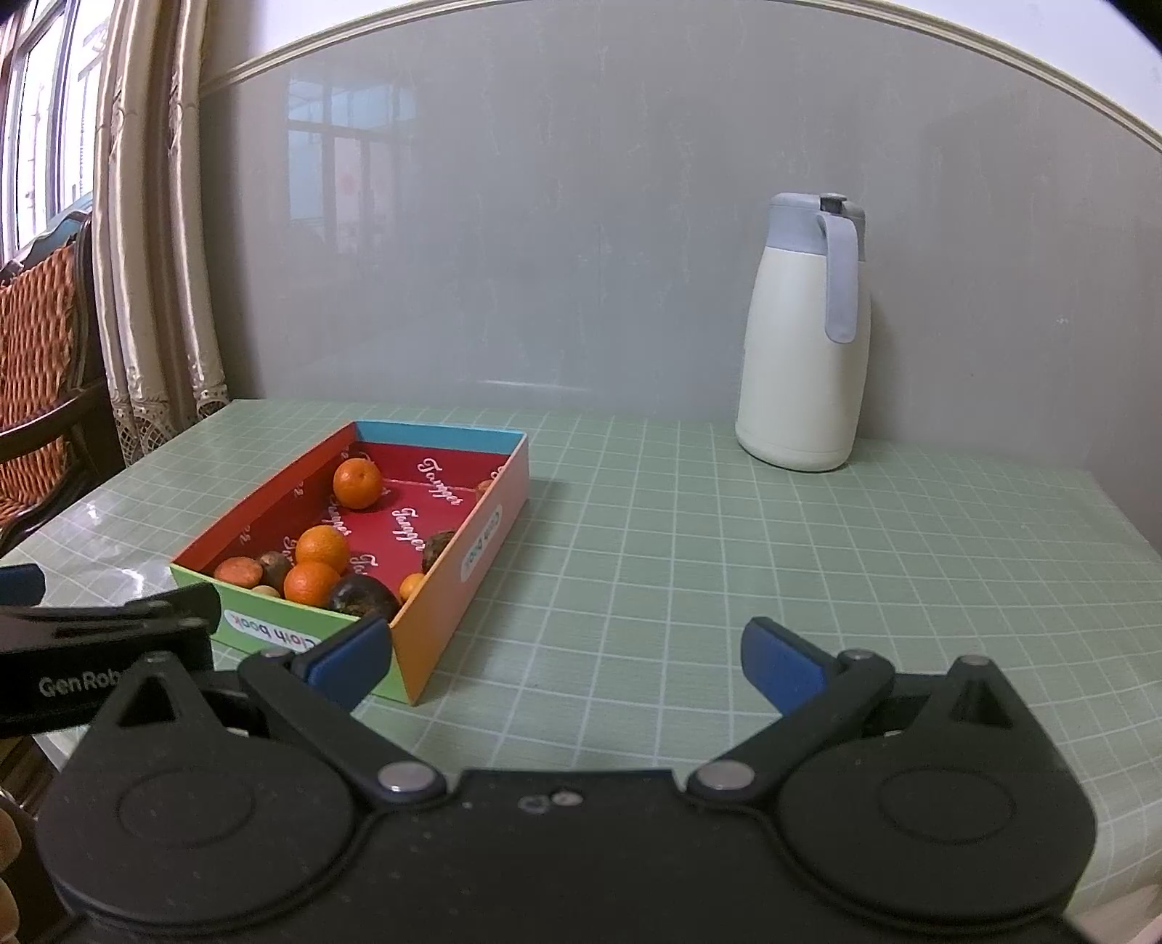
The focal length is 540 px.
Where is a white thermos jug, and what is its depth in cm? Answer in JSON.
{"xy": [805, 361], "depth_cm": 43.1}
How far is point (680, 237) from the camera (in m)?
0.516
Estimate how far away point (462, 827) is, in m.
0.048
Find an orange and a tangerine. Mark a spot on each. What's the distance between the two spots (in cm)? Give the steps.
Orange: at (356, 483), depth ≈ 39.8 cm
Tangerine: at (309, 584), depth ≈ 27.8 cm
Difference in the image plane ≈ 6.3 cm
Depth difference = 39.8 - 27.8 = 12.0 cm
Straight-line distance = sqrt(difference in the image plane^2 + depth difference^2) = sqrt(6.3^2 + 12.0^2) = 13.6 cm
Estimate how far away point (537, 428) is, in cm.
57.5
